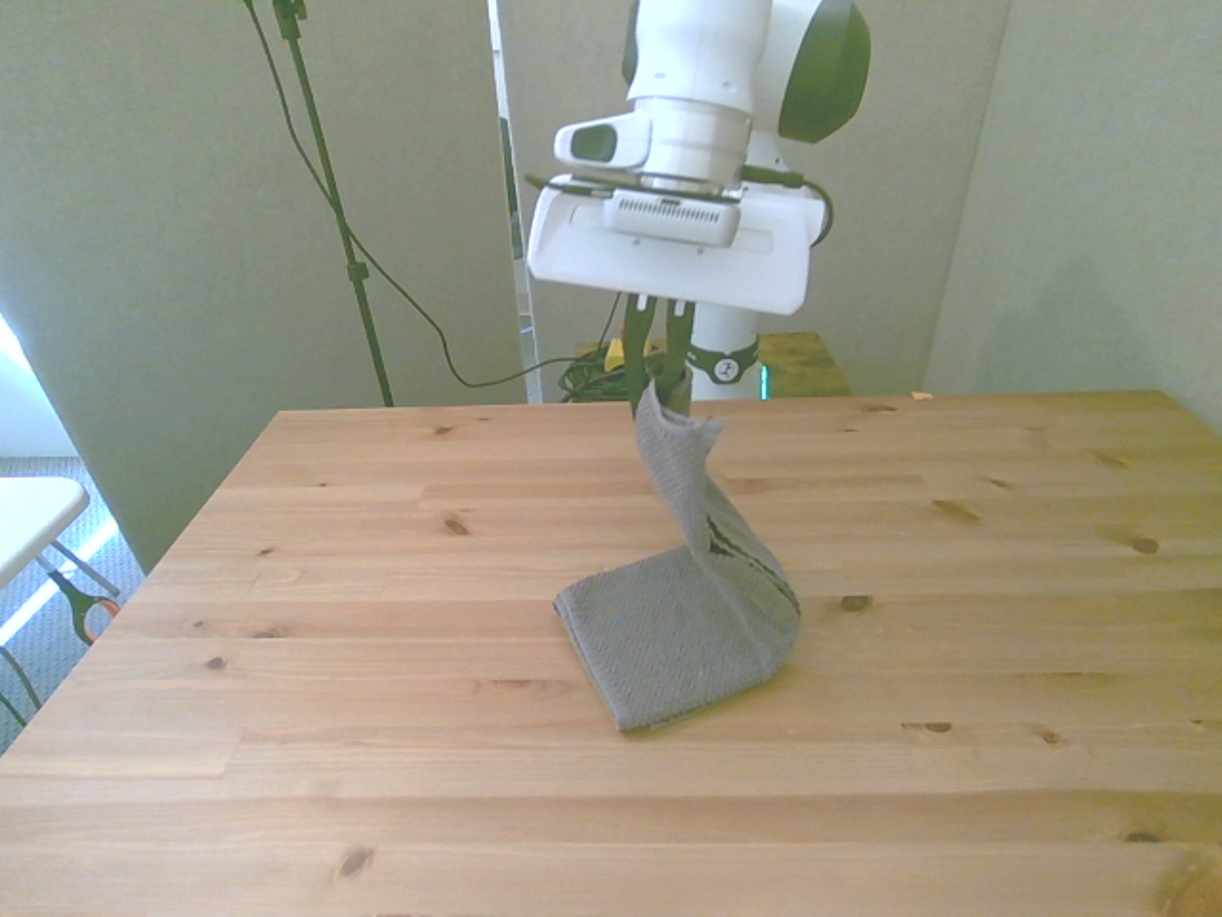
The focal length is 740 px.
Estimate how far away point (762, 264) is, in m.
0.51
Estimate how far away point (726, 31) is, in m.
0.46
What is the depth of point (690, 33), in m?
0.46
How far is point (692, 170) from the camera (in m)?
0.48
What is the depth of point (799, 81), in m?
0.53
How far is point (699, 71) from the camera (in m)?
0.46
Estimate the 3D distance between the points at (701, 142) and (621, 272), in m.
0.10
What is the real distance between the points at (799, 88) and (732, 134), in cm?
9.8
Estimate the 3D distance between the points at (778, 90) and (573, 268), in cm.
19.9
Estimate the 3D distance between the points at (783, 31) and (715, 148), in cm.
12.5
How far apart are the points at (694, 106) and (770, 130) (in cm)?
13.7
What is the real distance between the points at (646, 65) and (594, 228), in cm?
10.7
